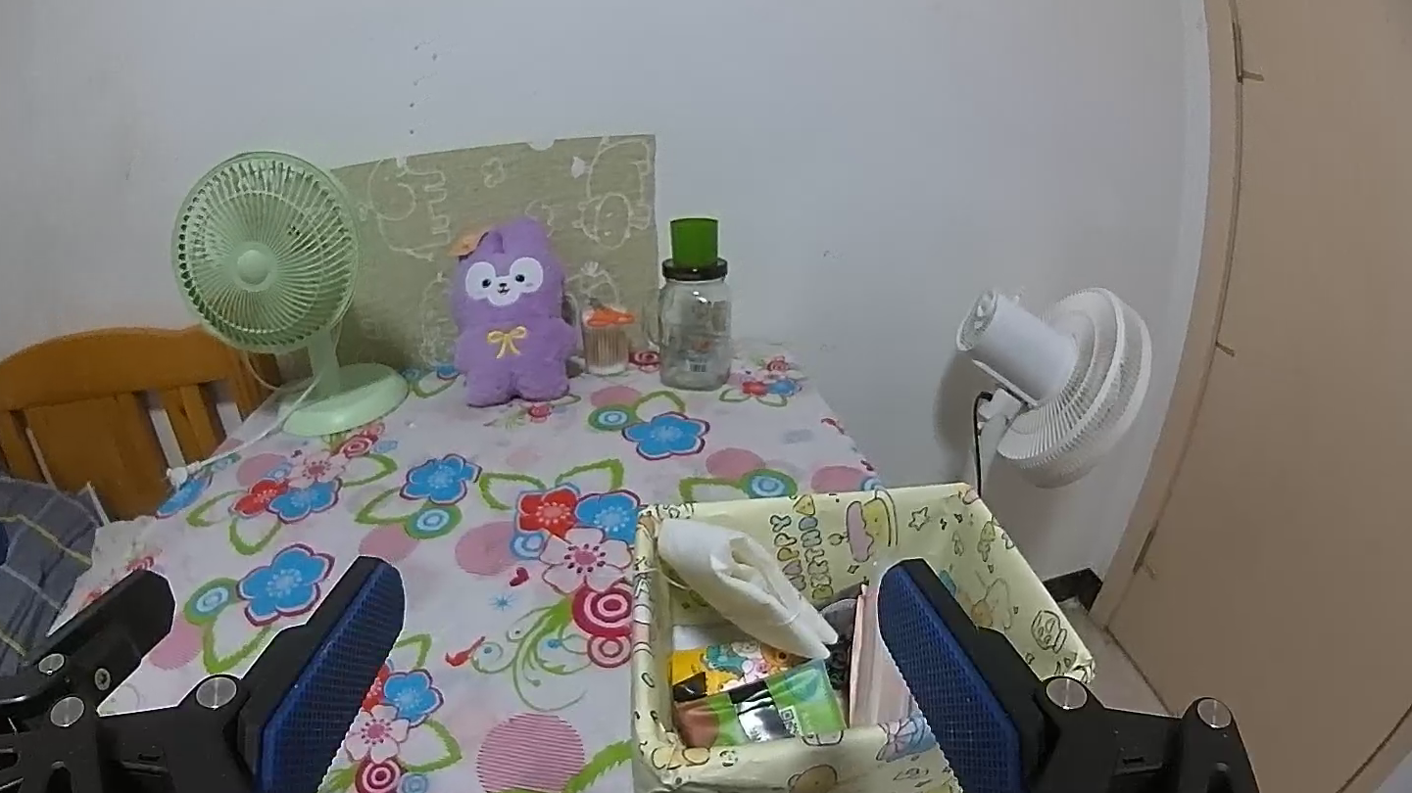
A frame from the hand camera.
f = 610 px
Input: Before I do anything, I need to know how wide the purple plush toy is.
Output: 5.0 inches.
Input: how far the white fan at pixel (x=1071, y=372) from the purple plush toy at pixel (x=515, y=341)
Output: 27.8 inches.
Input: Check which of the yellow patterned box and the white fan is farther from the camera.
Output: The white fan.
